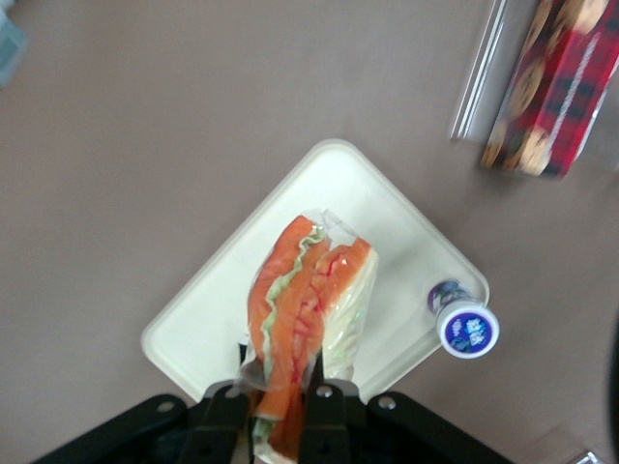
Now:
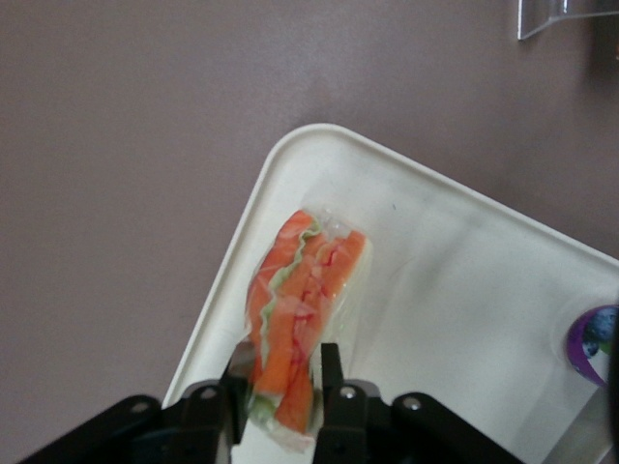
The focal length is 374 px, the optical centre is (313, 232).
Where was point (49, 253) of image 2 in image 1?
[180, 162]
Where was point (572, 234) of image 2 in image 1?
[448, 242]
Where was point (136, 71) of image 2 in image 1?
[262, 87]
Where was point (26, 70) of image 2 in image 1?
[207, 67]
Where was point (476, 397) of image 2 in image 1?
[375, 311]
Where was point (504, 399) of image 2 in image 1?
[389, 317]
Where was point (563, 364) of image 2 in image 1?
[424, 308]
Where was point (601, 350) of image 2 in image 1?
[439, 299]
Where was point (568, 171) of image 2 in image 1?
[455, 210]
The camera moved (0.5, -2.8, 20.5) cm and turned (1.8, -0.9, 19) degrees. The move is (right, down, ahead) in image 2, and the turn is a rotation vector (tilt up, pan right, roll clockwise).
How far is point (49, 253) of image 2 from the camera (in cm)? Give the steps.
In image 1: (180, 162)
Lens distortion: small
Corrected for the turn = (180, 162) rotated by (-1.8, 0.9, -19) degrees = (173, 220)
Disparity in x = 173 - 49 = 124 px
Pixels from centre = 173 - 313 = -140 px
Depth = (focal length · move right - pixels from centre · move ahead) / disparity = (374 · 0.5 - (-140) · 20.5) / 124 = (187 - (-2870)) / 124 = 3057 / 124 = 24.7 cm
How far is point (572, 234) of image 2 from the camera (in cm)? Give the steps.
In image 1: (448, 242)
Lens distortion: small
Corrected for the turn = (448, 242) rotated by (-1.8, 0.9, -19) degrees = (452, 208)
Disparity in x = 452 - 572 = -120 px
Pixels from centre = 452 - 313 = 139 px
Depth = (focal length · move right - pixels from centre · move ahead) / disparity = (374 · 0.5 - 139 · 20.5) / (-120) = (187 - 2849.5) / (-120) = -2662.5 / (-120) = 22.2 cm
